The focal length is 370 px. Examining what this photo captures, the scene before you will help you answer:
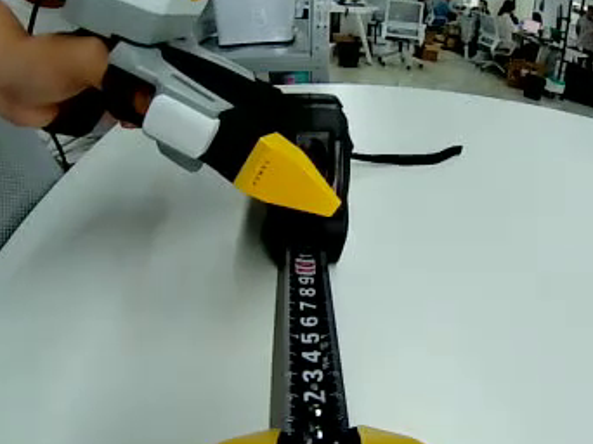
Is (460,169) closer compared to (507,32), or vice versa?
(460,169)

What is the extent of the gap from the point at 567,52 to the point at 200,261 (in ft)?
17.548

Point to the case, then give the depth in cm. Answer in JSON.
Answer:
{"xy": [319, 235], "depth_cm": 20.1}

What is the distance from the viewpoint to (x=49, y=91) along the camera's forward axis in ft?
0.498

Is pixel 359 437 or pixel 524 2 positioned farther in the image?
pixel 524 2

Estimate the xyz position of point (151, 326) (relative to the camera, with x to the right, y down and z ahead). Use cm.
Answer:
(-7.7, 5.4, 17.8)

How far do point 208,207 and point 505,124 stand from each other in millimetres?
404

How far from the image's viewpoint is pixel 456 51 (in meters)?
4.689

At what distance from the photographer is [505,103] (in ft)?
1.720

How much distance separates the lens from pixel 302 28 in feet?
3.606

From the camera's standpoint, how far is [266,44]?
1.119m

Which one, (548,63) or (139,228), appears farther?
(548,63)

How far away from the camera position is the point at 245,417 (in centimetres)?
13.7

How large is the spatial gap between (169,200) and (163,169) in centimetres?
6.0

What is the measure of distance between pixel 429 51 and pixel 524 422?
4.861 meters

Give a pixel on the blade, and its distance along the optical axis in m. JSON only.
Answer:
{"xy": [311, 340], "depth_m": 0.144}

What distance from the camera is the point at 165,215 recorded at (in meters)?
0.262

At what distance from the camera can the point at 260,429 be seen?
132 mm

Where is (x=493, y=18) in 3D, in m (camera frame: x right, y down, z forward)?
(2.578, -2.851, 3.899)
